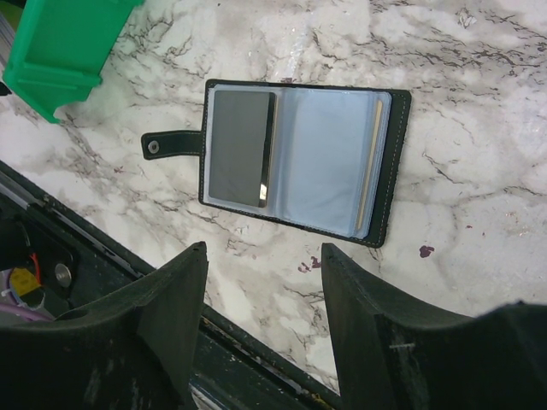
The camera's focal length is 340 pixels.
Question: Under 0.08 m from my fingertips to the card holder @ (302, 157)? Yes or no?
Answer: No.

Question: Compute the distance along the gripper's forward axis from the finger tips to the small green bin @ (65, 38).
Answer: About 20.3 cm.

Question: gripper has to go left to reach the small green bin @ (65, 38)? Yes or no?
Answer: Yes.

